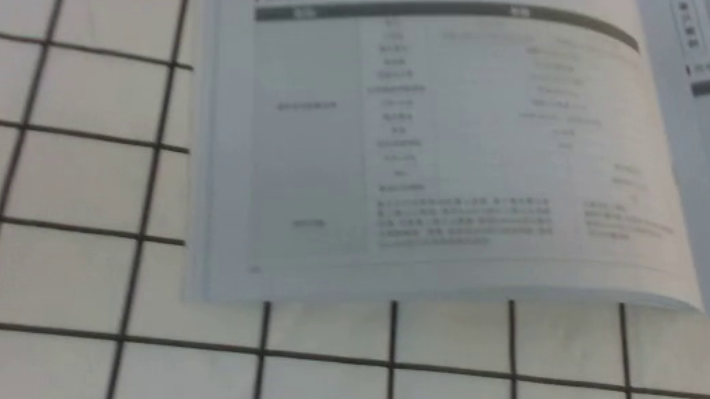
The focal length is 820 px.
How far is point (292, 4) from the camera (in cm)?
35.1
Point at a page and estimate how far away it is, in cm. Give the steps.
Location: (431, 136)
Edge pixels: (200, 137), (665, 142)
Apparent size = √((665 − 200)² + (142 − 137)²) = 465 px
True size ≈ 20.3 cm
Distance from the camera = focal length × true size / apparent size = 820 × 20.3 / 465 = 35.8 cm
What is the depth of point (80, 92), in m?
0.32
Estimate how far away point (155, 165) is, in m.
0.31
